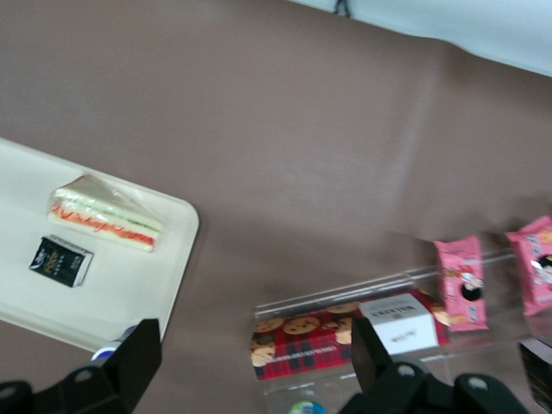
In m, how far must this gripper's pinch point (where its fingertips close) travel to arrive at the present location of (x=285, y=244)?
0.347

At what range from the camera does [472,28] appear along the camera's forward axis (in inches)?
18.61

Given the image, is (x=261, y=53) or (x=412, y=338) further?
(x=261, y=53)

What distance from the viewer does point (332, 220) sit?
49.7 cm

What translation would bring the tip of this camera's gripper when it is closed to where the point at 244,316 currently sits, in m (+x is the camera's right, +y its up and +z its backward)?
(-0.044, -0.114, -0.352)

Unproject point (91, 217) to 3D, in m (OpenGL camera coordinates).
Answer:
(-0.274, -0.015, -0.481)

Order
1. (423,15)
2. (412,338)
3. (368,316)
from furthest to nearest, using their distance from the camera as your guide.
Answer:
1. (423,15)
2. (368,316)
3. (412,338)

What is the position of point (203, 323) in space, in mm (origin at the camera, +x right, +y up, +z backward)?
(-118, -179, -510)

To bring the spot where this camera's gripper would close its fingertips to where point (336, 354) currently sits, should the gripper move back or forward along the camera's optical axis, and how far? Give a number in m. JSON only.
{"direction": "forward", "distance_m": 0.236}

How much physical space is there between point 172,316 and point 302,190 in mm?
279

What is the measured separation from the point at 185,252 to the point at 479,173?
453 millimetres

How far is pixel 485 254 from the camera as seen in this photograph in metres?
0.489

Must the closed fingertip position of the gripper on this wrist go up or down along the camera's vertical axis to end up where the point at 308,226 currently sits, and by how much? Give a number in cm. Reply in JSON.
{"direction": "up", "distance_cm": 2.5}

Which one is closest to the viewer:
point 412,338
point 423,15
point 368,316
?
point 412,338

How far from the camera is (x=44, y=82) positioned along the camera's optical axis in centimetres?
50.9

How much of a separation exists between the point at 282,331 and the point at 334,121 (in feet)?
1.003

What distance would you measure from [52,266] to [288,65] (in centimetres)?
46.0

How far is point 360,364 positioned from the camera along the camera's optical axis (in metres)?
0.121

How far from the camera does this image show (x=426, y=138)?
0.488m

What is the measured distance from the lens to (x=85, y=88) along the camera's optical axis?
506mm

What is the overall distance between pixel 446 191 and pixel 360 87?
0.199 meters

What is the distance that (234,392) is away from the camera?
510mm

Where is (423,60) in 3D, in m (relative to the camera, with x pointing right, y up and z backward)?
(0.212, 0.216, -0.485)

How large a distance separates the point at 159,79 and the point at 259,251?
0.301 metres

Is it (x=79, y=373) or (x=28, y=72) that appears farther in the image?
(x=28, y=72)

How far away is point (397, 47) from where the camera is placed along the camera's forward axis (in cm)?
48.6

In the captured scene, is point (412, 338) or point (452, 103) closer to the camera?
point (412, 338)
